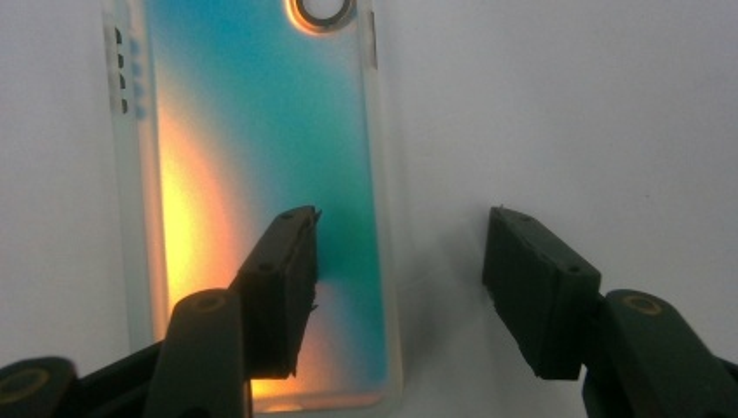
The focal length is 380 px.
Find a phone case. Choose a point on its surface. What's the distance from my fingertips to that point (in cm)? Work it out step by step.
Where the fingertips would meet: pixel (398, 230), depth ~ 11.2 cm
Phone case: pixel (244, 100), depth ~ 11.5 cm
Ahead = object depth - fingertip depth = 11.5 - 11.2 = 0.3 cm
Right of the fingertips ~ -4.7 cm
Down from the fingertips ~ -4.0 cm
Straight-line distance = sqrt(ahead**2 + right**2 + down**2) = sqrt(0.3**2 + (-4.7)**2 + (-4.0)**2) = 6.2 cm
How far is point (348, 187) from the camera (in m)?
0.114
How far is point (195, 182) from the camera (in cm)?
11.6
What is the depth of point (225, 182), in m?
0.115
